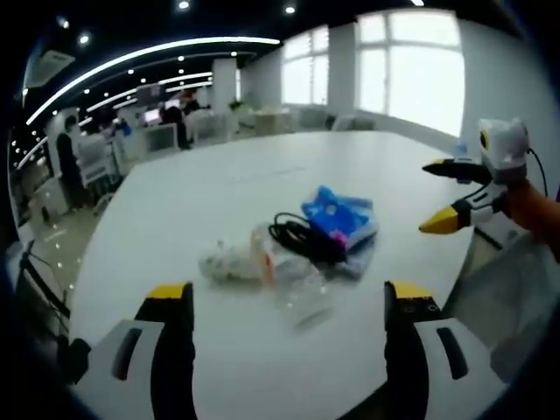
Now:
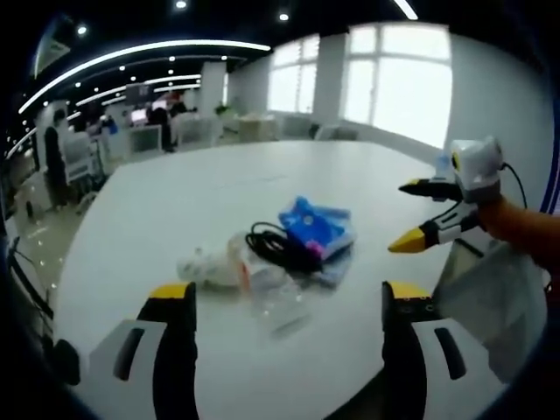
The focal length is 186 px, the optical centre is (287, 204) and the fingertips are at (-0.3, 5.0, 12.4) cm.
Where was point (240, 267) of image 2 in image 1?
[263, 259]
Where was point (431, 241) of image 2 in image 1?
[463, 221]
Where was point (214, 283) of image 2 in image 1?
[237, 275]
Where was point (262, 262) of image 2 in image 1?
[287, 252]
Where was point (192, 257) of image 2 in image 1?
[214, 250]
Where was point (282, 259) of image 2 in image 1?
[306, 249]
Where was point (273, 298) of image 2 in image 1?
[297, 290]
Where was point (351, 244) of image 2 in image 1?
[374, 234]
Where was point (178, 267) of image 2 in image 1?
[199, 261]
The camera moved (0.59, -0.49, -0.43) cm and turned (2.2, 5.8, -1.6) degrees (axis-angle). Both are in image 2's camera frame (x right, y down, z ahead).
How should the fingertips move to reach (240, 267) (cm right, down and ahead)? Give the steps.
Same point in image 1: (263, 259)
Lens distortion: small
Without the rotation = (263, 259) rotated by (-2.2, -5.8, 1.6) degrees = (241, 267)
Parallax in x = 241 - 240 = 1 px, too small to triangulate
Estimated depth ≈ 23.6 cm
Right of the camera ≈ -6.4 cm
Down from the camera ≈ 8.5 cm
Offset = (right, down, depth) - fingertips = (-6.4, 8.5, 23.6) - (-0.3, 5.0, 12.4) = (-6.1, 3.5, 11.2) cm
Between the fingers? no
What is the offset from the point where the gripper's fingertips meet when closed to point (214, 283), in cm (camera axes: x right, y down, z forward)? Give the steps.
Same point in image 1: (237, 275)
Lens distortion: too large to triangulate
Estimated depth ≈ 22.5 cm
Right of the camera ≈ -9.9 cm
Down from the camera ≈ 10.7 cm
Offset = (right, down, depth) - fingertips = (-9.9, 10.7, 22.5) - (-0.3, 5.0, 12.4) = (-9.6, 5.7, 10.1) cm
Between the fingers? no
